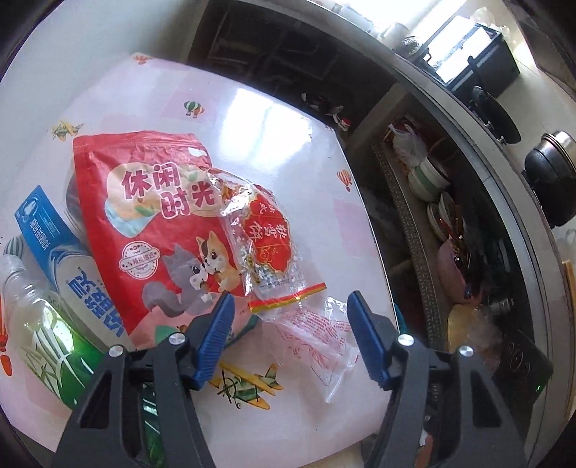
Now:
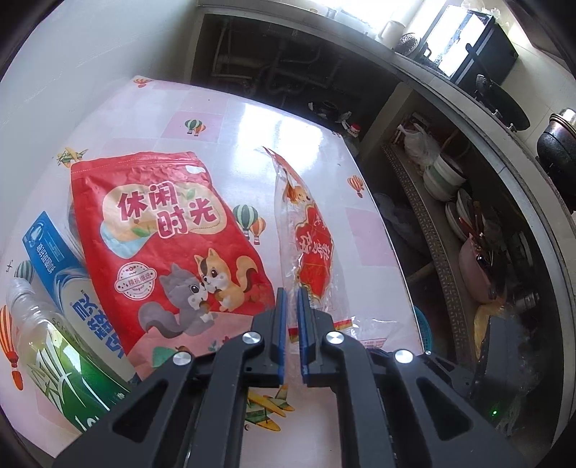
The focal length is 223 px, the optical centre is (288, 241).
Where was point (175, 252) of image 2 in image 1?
[177, 233]
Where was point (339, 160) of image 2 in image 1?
[330, 153]
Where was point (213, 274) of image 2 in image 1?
[213, 256]
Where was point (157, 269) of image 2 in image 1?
[160, 248]
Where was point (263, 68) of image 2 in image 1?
[260, 55]
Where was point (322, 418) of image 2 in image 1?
[306, 398]
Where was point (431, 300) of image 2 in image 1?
[406, 296]
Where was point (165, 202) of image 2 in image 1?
[169, 182]
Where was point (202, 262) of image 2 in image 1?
[203, 244]
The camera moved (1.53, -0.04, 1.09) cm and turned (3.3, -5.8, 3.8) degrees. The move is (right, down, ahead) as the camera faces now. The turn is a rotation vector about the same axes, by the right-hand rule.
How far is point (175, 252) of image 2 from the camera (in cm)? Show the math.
Match in image 1: (177, 233)
Lens distortion: too large to triangulate
Depth ≈ 14.0 cm
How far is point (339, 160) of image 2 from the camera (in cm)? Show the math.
Match in image 1: (330, 153)
Lens distortion: too large to triangulate
Depth ≈ 39.9 cm
